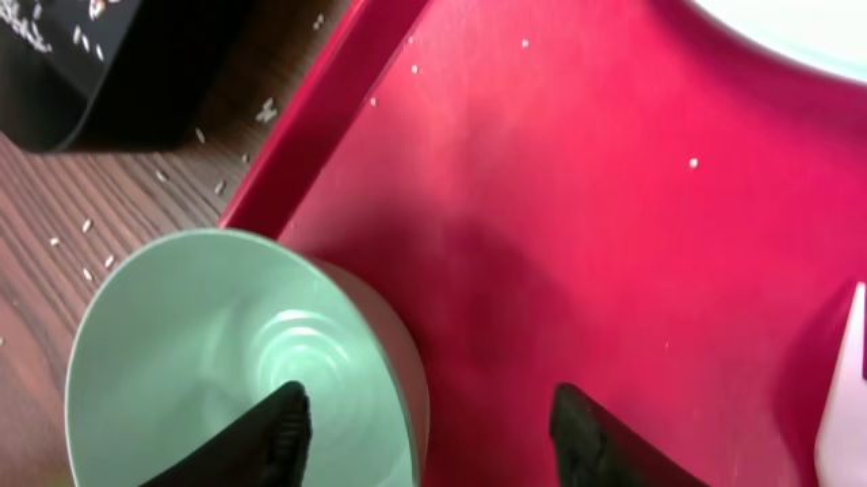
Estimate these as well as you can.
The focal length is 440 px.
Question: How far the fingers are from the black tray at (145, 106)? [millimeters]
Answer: Measured at the fingertips, my distance to the black tray at (145, 106) is 143 mm.

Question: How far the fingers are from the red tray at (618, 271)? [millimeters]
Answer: Measured at the fingertips, my distance to the red tray at (618, 271) is 71 mm.

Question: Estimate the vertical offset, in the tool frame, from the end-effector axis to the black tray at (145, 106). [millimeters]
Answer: The gripper's vertical error to the black tray at (145, 106), expressed in its own frame, is 51 mm up.

